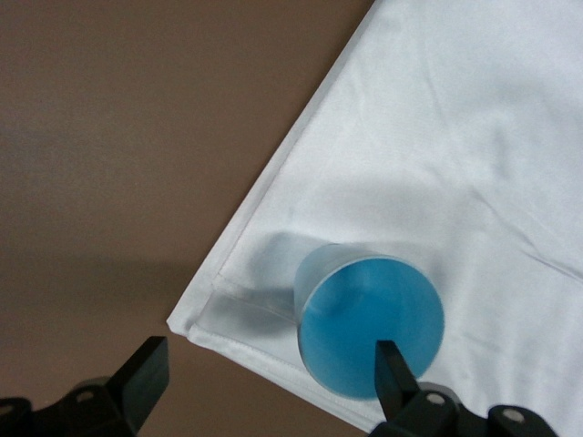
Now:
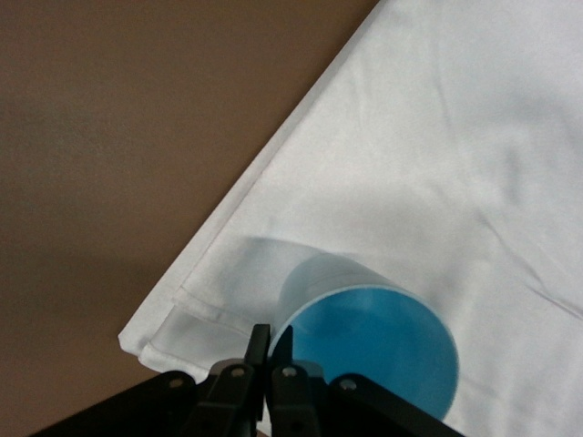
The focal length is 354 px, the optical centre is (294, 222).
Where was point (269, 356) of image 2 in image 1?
on the gripper
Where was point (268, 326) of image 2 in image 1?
on the gripper
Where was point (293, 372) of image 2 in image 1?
on the gripper
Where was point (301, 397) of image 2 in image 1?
on the gripper
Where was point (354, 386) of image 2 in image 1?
on the gripper
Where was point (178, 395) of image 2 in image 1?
on the gripper
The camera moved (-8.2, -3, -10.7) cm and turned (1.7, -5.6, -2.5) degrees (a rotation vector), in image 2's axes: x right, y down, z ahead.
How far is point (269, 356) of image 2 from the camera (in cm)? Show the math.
Same point in image 1: it moves with the camera, so can't triangulate
Estimated depth ≈ 13.3 cm
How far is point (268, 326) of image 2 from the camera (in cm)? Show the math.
Same point in image 1: it moves with the camera, so can't triangulate
Estimated depth ≈ 15.9 cm
